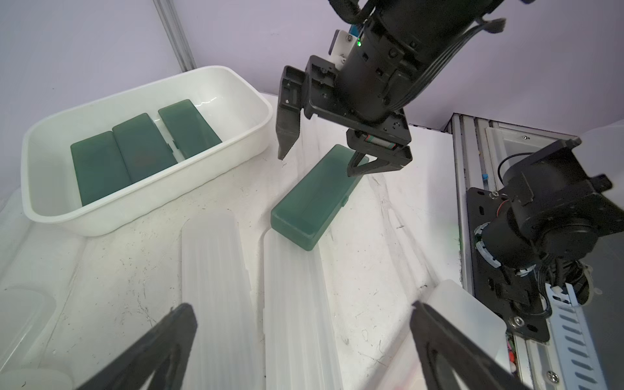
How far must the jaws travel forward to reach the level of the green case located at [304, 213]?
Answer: About 188 mm along the axis.
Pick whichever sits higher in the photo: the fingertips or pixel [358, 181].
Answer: Pixel [358, 181] is higher in the photo.
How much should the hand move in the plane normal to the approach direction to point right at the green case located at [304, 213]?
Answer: It's 4 mm to the left and 68 mm down in the gripper's frame.
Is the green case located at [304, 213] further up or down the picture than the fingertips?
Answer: In the picture, the green case located at [304, 213] appears further up.
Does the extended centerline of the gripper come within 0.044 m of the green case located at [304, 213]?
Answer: Nope.
